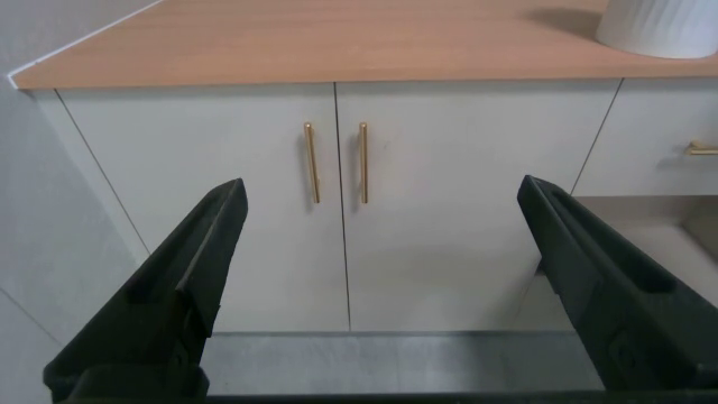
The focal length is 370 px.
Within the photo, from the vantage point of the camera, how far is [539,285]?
2.680ft

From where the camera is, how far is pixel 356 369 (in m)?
1.007

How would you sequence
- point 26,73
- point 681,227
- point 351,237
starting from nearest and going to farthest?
1. point 26,73
2. point 351,237
3. point 681,227

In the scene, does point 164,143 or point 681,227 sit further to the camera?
point 681,227

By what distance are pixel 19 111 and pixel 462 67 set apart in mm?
605

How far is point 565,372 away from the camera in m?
0.980

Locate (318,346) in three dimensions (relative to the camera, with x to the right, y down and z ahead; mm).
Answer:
(-111, 400, 1052)

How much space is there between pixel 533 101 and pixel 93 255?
0.761 m

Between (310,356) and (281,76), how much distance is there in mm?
803

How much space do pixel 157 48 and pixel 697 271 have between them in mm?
1075

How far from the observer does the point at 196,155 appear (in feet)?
1.915

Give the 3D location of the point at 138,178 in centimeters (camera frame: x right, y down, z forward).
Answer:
(-36.4, -4.4, 61.7)

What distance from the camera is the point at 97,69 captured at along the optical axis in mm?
516

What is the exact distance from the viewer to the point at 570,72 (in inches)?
19.15

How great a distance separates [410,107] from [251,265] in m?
0.461

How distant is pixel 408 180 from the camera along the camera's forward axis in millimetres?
620

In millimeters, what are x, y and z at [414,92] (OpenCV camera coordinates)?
(79, -156, 513)

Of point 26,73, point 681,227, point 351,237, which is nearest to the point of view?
point 26,73

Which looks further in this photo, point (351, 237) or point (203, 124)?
point (351, 237)

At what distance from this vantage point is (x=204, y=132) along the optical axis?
556 millimetres

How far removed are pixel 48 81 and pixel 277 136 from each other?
0.311m

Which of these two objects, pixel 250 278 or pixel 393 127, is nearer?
pixel 393 127

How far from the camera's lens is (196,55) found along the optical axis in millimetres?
546
